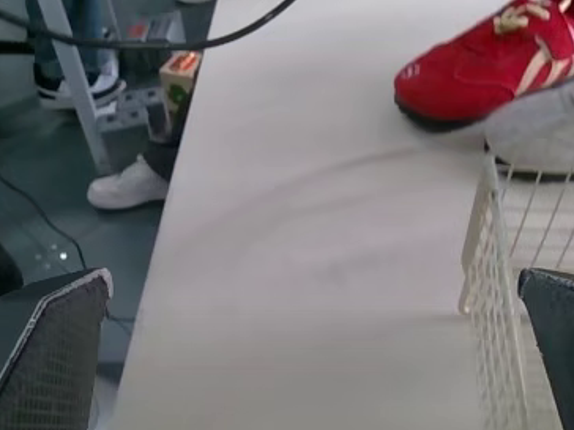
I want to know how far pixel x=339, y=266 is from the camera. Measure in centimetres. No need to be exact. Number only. 37
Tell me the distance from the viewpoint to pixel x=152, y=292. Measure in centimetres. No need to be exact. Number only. 37
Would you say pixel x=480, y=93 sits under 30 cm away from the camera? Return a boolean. False
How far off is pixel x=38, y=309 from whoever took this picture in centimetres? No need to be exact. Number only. 7
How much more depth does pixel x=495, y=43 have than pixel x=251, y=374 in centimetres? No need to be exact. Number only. 12
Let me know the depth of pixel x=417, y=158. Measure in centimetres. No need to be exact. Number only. 44
